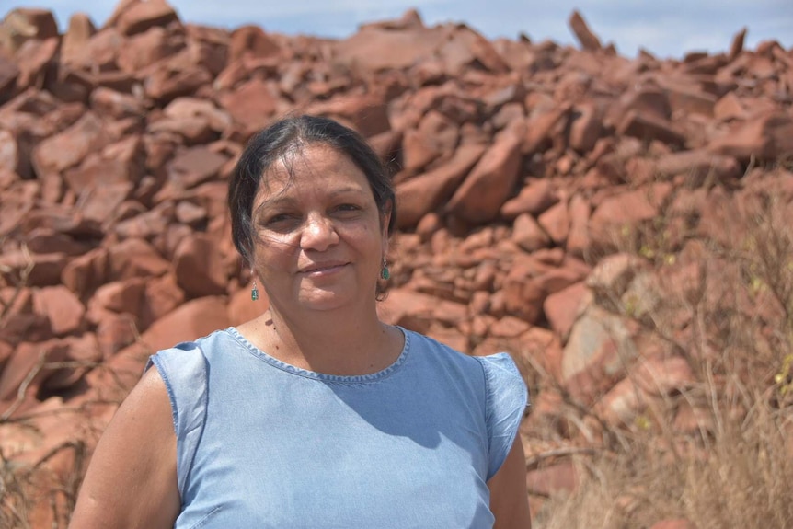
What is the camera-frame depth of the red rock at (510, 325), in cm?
722.7
